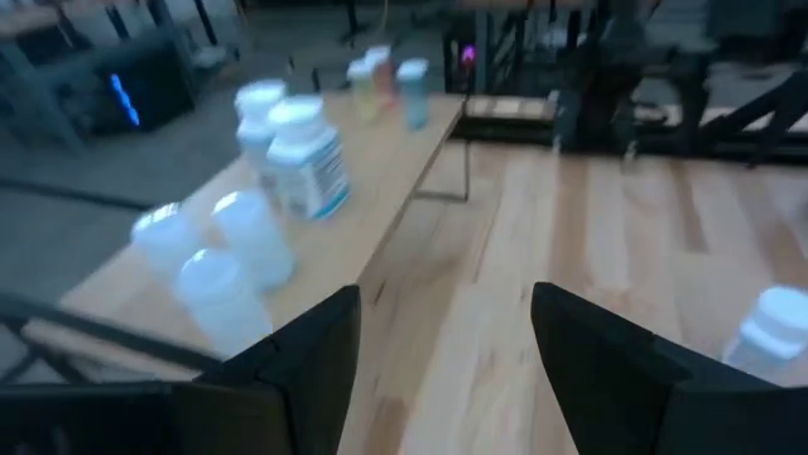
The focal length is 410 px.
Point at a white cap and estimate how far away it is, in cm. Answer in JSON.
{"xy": [413, 67], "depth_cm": 40.8}
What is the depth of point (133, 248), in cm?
31.5
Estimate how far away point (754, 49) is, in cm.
32.4
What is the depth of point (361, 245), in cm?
29.8
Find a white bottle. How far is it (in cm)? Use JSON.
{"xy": [250, 229], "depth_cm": 23.9}
